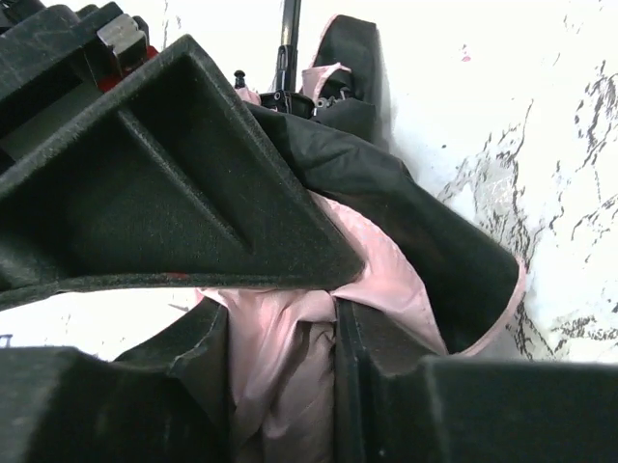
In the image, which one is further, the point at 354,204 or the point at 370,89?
the point at 370,89

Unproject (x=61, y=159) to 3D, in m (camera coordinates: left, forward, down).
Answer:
(0.053, 0.079, -0.016)

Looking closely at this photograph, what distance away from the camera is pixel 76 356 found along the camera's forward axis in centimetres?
4.0

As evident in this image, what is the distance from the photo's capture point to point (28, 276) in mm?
83

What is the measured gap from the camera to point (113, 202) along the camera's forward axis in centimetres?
8.7

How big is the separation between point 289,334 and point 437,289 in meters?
0.043

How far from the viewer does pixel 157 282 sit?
9.3 centimetres

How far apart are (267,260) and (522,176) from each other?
8.7 cm

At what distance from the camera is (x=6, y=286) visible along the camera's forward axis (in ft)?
0.267

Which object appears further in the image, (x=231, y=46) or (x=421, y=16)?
(x=231, y=46)

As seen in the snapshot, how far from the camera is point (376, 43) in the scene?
0.505 feet

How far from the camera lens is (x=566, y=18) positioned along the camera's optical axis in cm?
11.8

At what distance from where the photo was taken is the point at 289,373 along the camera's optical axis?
0.103m

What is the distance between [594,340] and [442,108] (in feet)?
0.295

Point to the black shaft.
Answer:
(288, 39)

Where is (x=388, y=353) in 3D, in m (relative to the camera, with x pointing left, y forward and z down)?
(-0.015, 0.073, 0.023)

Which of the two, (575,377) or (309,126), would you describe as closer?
(575,377)

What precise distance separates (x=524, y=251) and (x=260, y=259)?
84mm
